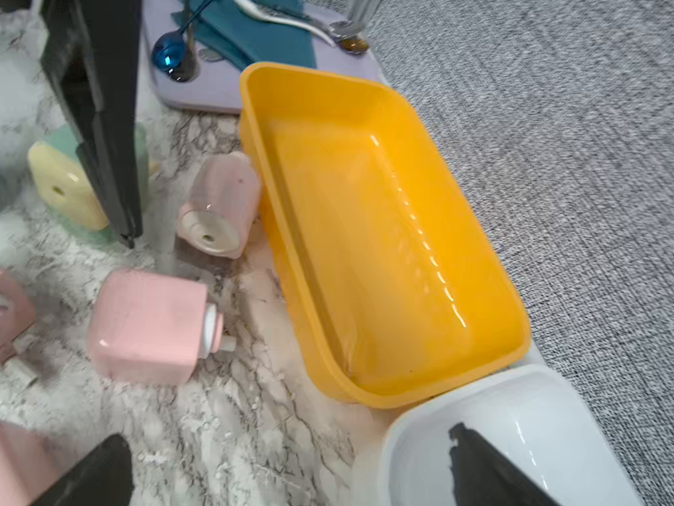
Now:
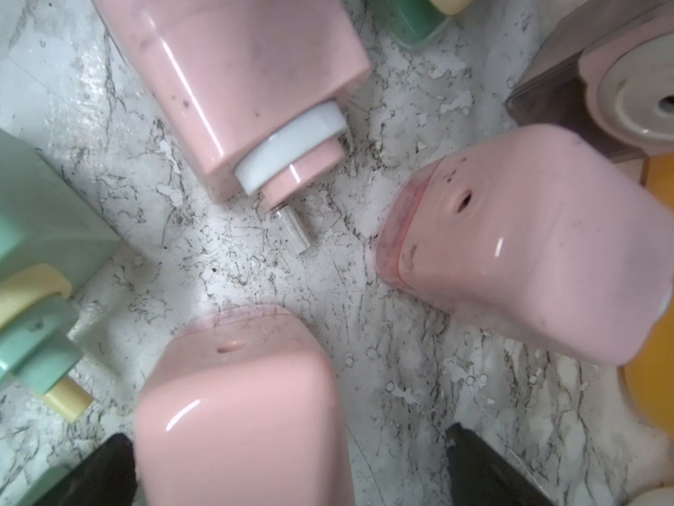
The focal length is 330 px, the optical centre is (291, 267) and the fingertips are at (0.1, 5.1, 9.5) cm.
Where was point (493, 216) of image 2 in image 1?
[95, 316]
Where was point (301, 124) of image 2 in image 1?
out of view
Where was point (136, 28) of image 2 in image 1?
out of view
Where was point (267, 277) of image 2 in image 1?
[17, 414]
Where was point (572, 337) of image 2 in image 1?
[161, 357]
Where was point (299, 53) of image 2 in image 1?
out of view
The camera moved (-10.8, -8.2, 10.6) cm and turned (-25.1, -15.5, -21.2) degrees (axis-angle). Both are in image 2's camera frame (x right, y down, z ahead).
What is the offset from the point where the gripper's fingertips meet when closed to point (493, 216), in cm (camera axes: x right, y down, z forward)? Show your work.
Same point in image 1: (95, 316)
Lens distortion: small
With the camera's turn undone = (95, 316) rotated by (25.1, 15.5, 21.2) degrees = (213, 117)
Shift in x = 213 - 493 = -280 px
Pixels from centre = 213 - 291 = -78 px
Depth = (focal length * move right - pixels from centre * move ahead) / shift = (330 * (-10.8) - (-78) * 10.6) / (-280) = (-3564 - (-826.8)) / (-280) = -2737.2 / (-280) = 9.8 cm
Right of the camera = (x - centre x) * depth / focal length = (493 - 291) * 9.8 / 330 = 6.0 cm
Down from the camera = (y - centre y) * depth / focal length = (216 - 267) * 9.8 / 330 = -1.5 cm
From the fingertips = (right, down, depth) - fingertips = (6.0, -1.5, 9.8) - (0.1, 5.1, 9.5) = (5.9, -6.6, 0.3) cm
Is that point where the fingertips would close? no
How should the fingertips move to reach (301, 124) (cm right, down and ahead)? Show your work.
Same point in image 1: out of view, so can't triangulate
Depth by eye: about 8.6 cm
Right of the camera: about 0.3 cm
Down from the camera: about -3.5 cm
From the fingertips = (right, down, depth) - fingertips = (0.3, -3.5, 8.6) - (0.1, 5.1, 9.5) = (0.2, -8.6, -0.9) cm
Is that point where the fingertips would close? no
